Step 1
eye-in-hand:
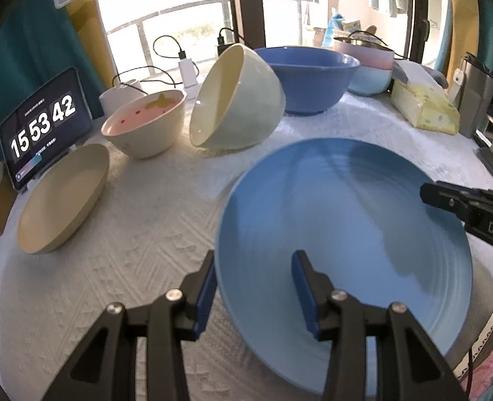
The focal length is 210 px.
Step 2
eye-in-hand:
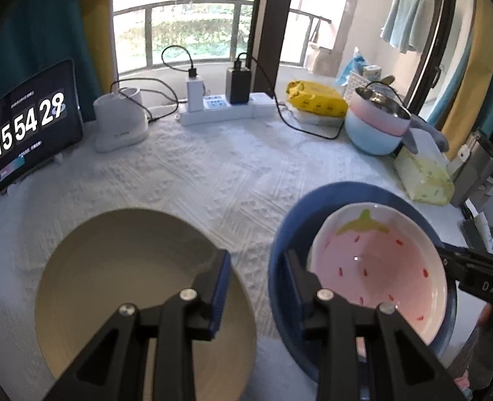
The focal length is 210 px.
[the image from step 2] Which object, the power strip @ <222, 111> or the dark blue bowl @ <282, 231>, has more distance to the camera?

The power strip

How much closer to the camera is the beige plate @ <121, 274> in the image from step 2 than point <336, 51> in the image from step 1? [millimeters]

89mm

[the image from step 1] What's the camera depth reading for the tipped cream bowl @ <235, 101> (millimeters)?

151mm

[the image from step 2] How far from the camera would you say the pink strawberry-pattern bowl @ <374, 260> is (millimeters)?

148mm

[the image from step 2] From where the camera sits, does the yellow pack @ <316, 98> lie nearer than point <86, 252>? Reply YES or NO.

NO

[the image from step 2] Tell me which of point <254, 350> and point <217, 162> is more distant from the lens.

Point <217, 162>

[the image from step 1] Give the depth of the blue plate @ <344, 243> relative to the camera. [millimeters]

140mm

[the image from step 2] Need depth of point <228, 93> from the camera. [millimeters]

347mm

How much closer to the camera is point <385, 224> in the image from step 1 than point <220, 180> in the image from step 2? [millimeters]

118mm

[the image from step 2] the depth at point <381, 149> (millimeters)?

302mm

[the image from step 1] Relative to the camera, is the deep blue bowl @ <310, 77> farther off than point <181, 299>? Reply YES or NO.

YES

